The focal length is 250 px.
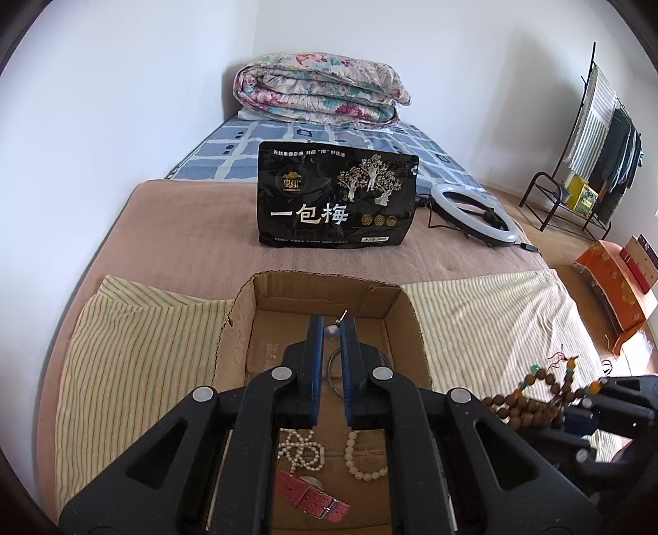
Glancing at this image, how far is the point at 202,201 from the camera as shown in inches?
16.50

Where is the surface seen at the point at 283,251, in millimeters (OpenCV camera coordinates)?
(-68, -12, 366)

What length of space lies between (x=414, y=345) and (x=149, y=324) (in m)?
0.289

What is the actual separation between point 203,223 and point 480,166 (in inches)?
77.53

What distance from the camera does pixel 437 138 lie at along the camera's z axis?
1487mm

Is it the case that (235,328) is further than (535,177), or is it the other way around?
(535,177)

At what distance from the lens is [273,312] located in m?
0.281

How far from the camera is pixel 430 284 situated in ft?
1.162

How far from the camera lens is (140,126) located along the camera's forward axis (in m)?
0.360

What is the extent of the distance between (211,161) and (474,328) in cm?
69.9

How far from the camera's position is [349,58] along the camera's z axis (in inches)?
31.51

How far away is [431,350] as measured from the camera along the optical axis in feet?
0.914

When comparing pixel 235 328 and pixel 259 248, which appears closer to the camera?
pixel 235 328

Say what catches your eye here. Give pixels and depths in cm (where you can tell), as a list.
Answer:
- thin black ring (335,371)
- cardboard box (329,296): 27.4 cm
- pink watch strap (311,496)
- cream bead bracelet (364,461)
- white pearl knot (302,451): 17.6 cm
- small silvery bead earring (331,332): 27.2 cm

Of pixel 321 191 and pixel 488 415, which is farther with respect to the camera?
pixel 321 191

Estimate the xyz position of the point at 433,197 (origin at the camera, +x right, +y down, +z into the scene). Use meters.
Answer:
(0.237, -0.143, 0.536)

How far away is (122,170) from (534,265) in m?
0.911

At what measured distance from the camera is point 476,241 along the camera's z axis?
47.8 cm
